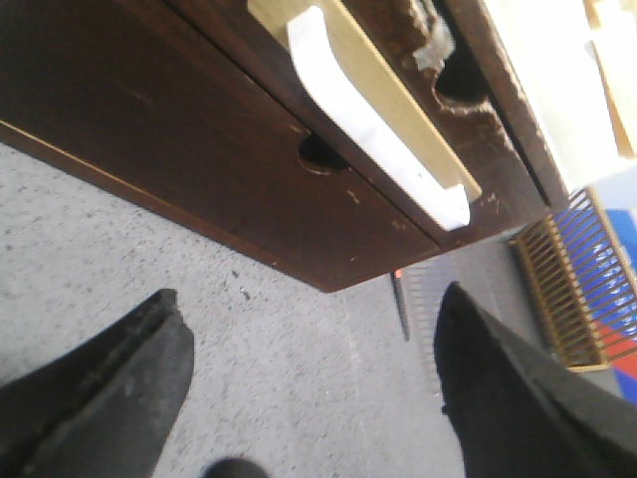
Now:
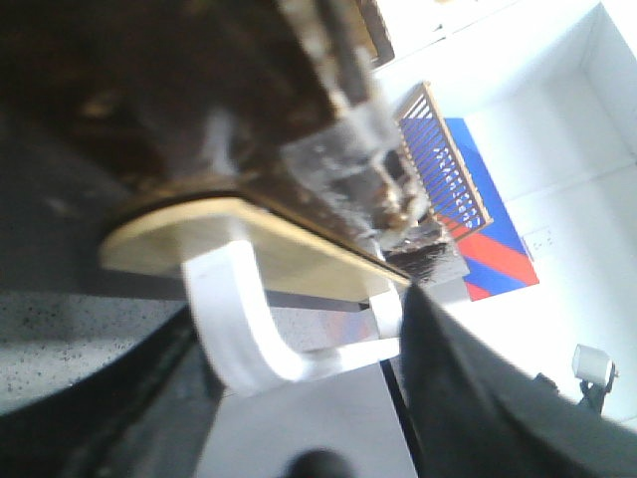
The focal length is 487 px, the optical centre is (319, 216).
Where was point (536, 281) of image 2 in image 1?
out of view
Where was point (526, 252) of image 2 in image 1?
out of view
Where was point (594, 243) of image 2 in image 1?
out of view
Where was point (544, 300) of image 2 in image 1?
out of view
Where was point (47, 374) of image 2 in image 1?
out of view
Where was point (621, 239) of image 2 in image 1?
out of view
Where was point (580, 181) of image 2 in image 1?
out of view
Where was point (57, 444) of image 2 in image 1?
on the gripper
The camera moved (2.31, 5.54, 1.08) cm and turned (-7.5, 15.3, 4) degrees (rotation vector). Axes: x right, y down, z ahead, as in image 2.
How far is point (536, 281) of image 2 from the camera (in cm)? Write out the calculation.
Same point in image 1: out of view, so can't triangulate
Depth ≈ 134.9 cm
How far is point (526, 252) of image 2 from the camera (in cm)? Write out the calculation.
Same point in image 1: out of view, so can't triangulate
Depth ≈ 136.8 cm
